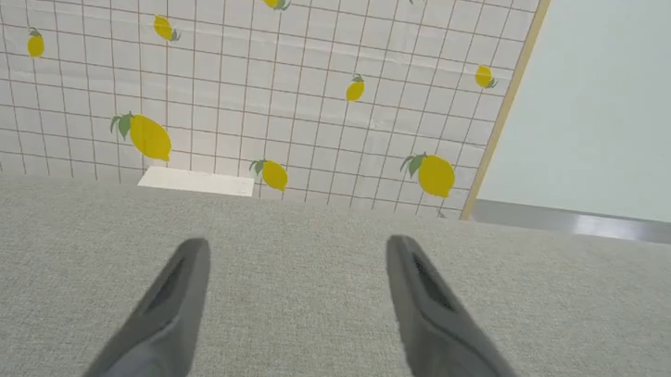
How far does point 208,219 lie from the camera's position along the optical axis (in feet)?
1.241

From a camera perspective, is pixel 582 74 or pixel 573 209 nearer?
pixel 582 74

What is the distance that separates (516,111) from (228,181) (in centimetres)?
69.7

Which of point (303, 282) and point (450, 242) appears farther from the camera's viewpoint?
point (450, 242)

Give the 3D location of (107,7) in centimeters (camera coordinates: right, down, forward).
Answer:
(-40.4, -32.2, 77.6)

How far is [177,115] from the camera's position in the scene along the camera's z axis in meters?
0.880

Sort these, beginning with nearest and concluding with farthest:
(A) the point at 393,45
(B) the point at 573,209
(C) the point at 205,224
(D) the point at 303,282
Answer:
(D) the point at 303,282, (C) the point at 205,224, (A) the point at 393,45, (B) the point at 573,209

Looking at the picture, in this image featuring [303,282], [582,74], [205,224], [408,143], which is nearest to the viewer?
[303,282]

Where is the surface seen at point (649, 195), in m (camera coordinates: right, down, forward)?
(0.823, 0.022, 1.283)

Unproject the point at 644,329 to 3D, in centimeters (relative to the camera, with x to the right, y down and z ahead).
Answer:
(22.4, 10.3, 34.6)

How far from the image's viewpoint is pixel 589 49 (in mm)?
1089

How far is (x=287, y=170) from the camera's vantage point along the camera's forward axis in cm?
95.8

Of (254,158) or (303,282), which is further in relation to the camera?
(254,158)

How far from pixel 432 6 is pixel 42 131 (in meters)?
0.792

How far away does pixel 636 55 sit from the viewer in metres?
1.104

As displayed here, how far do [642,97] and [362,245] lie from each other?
3.506 ft

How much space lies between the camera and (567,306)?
1.159ft

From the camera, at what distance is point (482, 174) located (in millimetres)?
1003

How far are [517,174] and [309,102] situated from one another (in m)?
0.618

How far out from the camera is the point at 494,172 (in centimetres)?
120.5

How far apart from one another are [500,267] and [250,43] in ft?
2.058

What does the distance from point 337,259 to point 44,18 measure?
0.763m

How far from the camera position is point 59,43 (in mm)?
793
